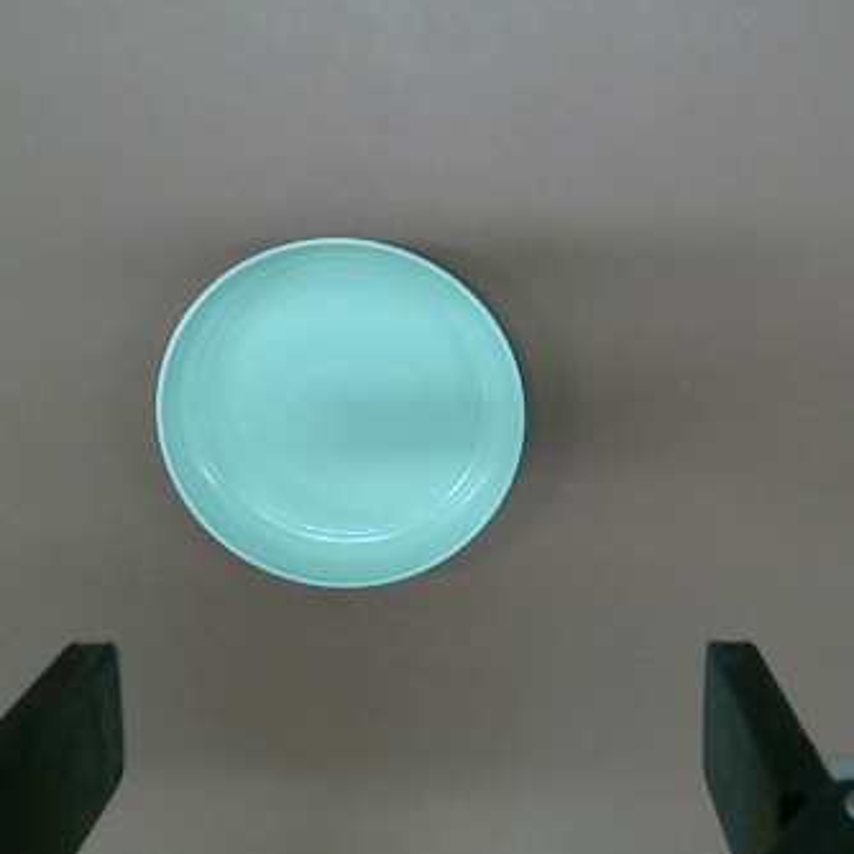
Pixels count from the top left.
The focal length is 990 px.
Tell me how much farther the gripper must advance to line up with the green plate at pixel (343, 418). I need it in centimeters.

38.5

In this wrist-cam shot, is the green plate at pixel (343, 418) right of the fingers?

no

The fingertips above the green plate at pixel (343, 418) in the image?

no

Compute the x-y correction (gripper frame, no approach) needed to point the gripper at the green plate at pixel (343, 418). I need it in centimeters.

left by 6.5; down by 4.3

